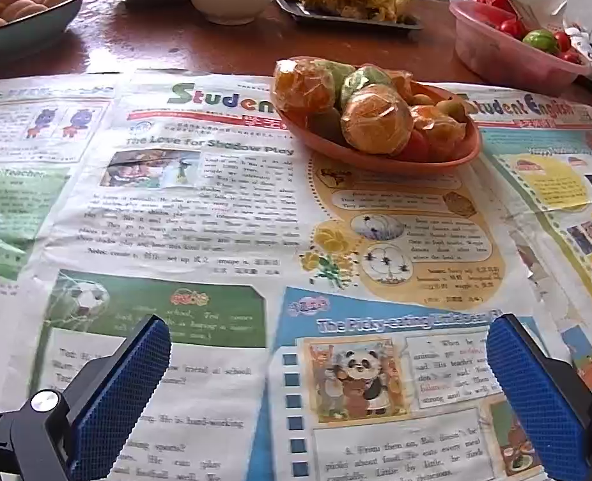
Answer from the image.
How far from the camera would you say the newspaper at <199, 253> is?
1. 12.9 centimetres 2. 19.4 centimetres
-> 2.
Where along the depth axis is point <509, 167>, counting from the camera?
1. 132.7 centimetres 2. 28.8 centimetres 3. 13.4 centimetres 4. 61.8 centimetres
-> 2.
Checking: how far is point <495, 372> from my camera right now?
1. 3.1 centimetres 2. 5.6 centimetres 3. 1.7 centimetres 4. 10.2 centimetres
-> 4.
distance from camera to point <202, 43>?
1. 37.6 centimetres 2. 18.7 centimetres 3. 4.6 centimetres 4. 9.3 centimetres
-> 1.
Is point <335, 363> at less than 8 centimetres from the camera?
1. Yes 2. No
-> 2.
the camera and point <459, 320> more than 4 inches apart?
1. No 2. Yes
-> 2.
